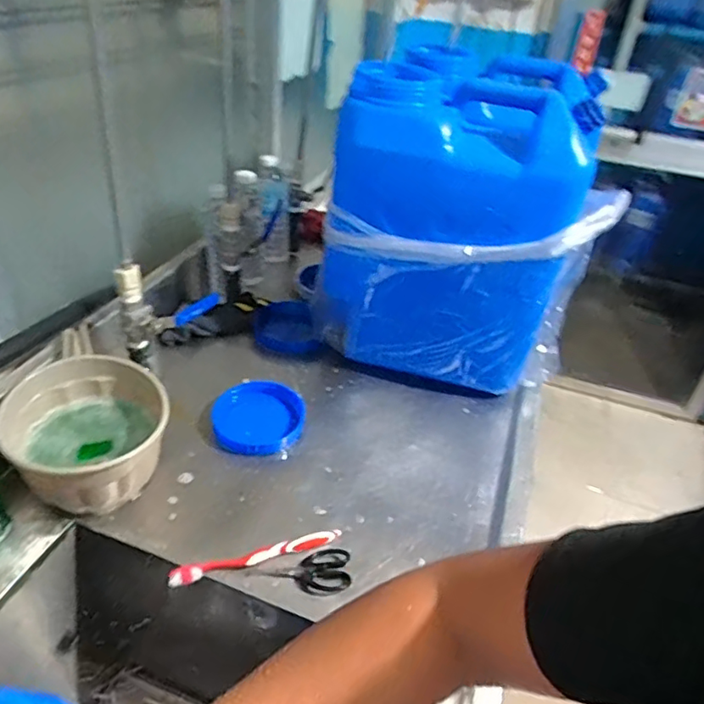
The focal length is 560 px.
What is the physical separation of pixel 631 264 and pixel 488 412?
197.2 centimetres

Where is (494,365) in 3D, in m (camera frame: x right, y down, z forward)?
(0.207, 0.020, 0.818)

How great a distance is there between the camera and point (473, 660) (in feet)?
1.098

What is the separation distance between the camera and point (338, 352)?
34.62 inches

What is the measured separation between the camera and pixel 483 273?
0.719m

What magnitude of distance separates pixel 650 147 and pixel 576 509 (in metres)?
1.102

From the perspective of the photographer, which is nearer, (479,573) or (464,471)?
(479,573)

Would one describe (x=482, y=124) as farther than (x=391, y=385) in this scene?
No

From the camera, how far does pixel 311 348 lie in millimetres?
893

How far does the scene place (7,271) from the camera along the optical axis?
2.267ft

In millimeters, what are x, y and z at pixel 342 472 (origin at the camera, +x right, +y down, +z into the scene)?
(-13, 155, 725)

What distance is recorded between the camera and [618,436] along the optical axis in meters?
1.968

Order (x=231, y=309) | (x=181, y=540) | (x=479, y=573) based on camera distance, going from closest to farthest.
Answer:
(x=479, y=573), (x=181, y=540), (x=231, y=309)

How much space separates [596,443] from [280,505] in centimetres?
158.7

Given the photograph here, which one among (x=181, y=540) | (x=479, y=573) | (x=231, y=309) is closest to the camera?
(x=479, y=573)

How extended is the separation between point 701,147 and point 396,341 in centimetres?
118.2

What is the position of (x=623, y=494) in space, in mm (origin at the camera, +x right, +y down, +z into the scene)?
(873, 459, 1805)

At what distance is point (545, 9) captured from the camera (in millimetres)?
1748

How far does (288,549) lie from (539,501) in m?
1.431

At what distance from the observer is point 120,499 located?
632 millimetres

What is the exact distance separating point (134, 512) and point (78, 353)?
20.6cm

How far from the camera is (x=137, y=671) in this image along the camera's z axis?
31.51 inches

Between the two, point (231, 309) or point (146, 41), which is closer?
point (231, 309)
